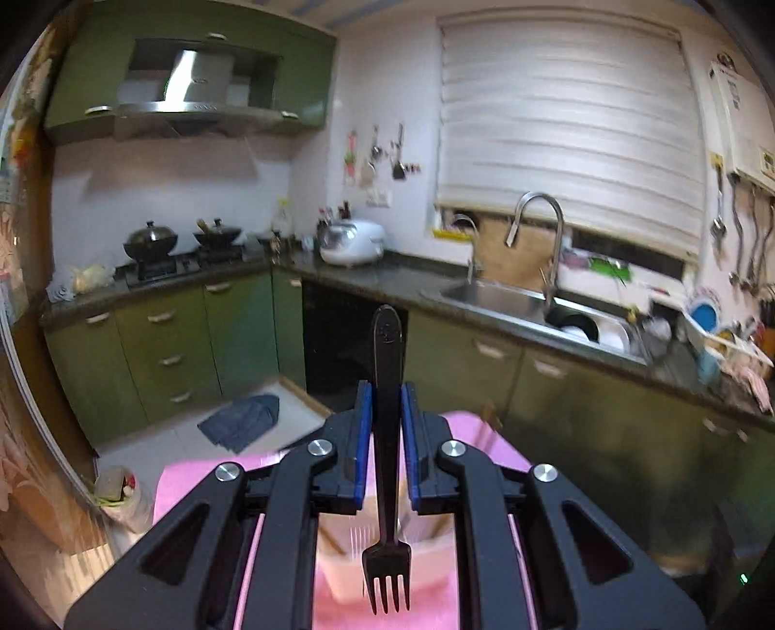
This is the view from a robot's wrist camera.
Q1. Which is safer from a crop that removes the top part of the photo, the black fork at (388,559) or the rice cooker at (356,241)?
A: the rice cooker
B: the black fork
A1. B

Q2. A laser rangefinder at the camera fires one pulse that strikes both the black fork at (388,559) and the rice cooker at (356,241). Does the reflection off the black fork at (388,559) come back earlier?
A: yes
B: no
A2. A

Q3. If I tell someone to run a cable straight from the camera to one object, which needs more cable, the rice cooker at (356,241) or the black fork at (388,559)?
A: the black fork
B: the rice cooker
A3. B

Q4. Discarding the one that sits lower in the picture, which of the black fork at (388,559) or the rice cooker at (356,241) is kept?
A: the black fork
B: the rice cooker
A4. B

